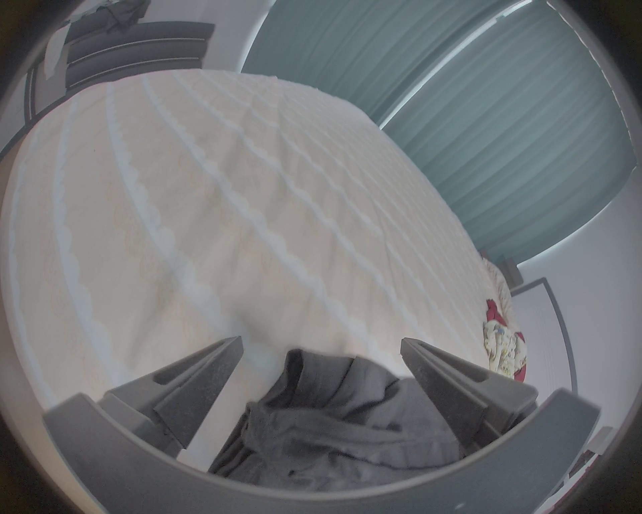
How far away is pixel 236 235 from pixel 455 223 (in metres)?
1.098

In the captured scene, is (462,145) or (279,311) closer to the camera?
(279,311)

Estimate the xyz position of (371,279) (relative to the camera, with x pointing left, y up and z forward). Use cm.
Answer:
(-6.5, -2.8, 21.3)

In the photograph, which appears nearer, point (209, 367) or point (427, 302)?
point (209, 367)

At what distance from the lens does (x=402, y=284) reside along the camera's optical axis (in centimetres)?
24.9

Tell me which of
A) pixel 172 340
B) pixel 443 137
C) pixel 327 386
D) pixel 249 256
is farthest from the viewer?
pixel 443 137

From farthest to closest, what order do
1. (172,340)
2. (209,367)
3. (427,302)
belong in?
1. (427,302)
2. (172,340)
3. (209,367)

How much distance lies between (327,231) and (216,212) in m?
0.123

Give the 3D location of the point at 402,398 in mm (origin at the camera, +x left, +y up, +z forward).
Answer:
(-86, -146, 138)

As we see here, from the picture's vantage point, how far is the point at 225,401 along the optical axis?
8.3cm

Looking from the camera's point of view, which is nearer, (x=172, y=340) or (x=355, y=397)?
(x=172, y=340)

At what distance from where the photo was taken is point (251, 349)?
109 mm

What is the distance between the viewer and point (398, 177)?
51.5cm

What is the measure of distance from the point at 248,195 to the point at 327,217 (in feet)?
0.325

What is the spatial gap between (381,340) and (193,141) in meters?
0.321

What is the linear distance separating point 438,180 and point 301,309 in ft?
5.055

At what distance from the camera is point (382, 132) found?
879mm

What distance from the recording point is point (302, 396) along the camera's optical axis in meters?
0.099

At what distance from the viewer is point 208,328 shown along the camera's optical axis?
3.95 inches

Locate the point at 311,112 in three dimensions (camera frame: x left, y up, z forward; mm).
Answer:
(24, 403, 397)

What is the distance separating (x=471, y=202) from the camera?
43.36 inches

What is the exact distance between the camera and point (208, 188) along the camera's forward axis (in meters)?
0.144

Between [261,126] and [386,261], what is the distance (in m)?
0.295
